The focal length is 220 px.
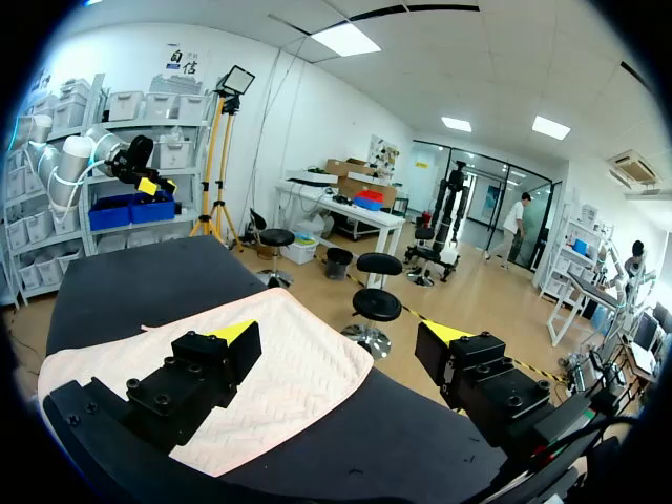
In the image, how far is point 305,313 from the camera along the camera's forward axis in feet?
1.627

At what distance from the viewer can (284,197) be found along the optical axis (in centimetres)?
265.7

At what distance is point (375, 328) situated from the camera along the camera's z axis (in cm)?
147.6

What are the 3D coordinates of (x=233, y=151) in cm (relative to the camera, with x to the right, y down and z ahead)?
(-113.3, -103.2, 197.1)

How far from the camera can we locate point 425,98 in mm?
2498

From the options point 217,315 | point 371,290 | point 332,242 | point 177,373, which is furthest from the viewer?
point 332,242

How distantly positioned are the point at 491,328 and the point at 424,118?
3.606 m

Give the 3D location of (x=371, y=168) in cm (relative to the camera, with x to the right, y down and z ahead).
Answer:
(47.0, -127.3, 329.0)

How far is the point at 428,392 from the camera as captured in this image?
3.391 ft

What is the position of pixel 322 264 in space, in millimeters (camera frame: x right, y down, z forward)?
(-195, 153, 2354)

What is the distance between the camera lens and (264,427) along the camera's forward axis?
0.743ft

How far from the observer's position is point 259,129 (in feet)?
6.819

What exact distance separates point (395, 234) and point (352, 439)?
5.719 ft

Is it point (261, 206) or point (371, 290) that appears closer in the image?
point (371, 290)

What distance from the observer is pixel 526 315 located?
1841 mm

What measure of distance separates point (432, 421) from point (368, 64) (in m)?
3.019

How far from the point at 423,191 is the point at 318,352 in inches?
192.22

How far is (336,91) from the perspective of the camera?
2.561 metres

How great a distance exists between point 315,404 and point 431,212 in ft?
16.202

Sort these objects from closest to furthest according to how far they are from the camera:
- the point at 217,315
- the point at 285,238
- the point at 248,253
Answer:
the point at 217,315 → the point at 285,238 → the point at 248,253

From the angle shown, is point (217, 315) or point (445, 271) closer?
point (217, 315)

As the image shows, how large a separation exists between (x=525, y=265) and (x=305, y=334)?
4.842 metres
